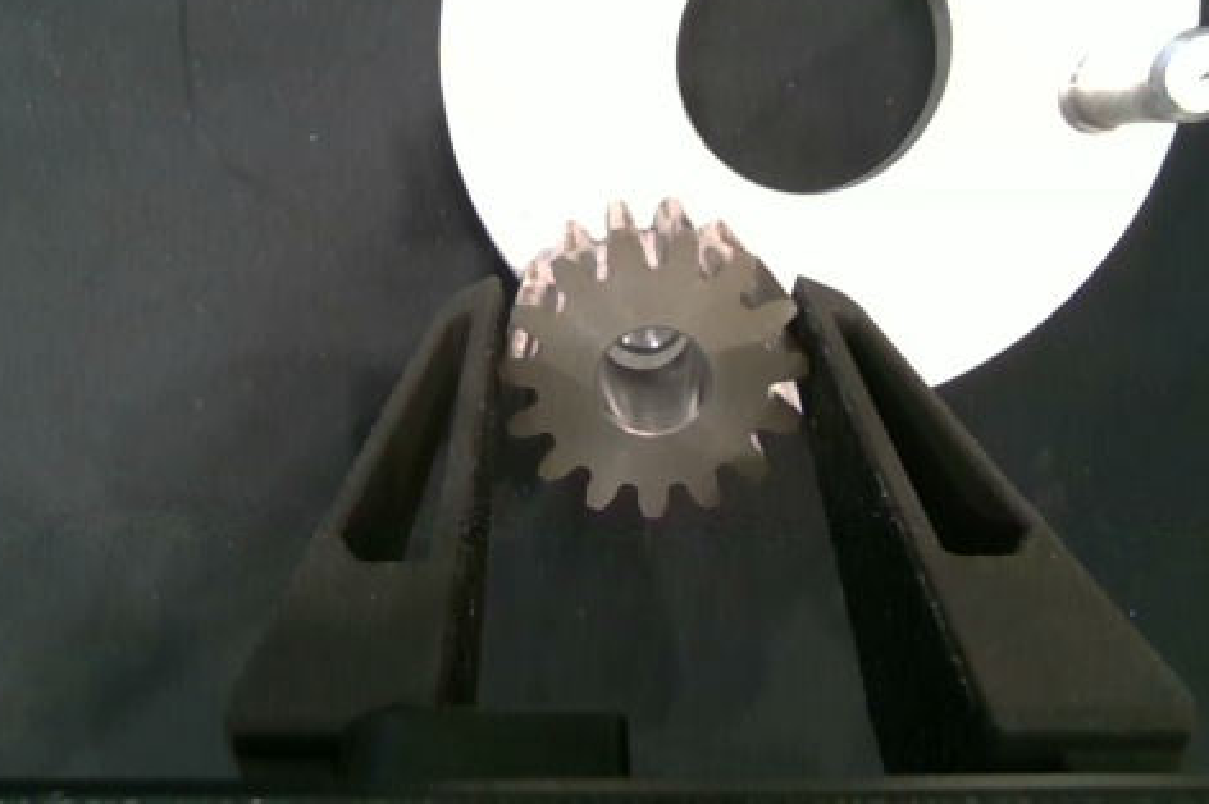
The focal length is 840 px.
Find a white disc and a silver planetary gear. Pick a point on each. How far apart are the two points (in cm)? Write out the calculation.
White disc: at (969, 236), depth ≈ 15.8 cm
Silver planetary gear: at (654, 354), depth ≈ 12.6 cm
Offset across the image ≈ 6.7 cm
Depth offset = 15.8 - 12.6 = 3.2 cm
Distance = √(offset across the image² + depth offset²) = √(6.7² + 3.2²) = 7.4 cm
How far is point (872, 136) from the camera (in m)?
0.159
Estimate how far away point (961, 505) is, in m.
0.085
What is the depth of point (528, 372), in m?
0.111
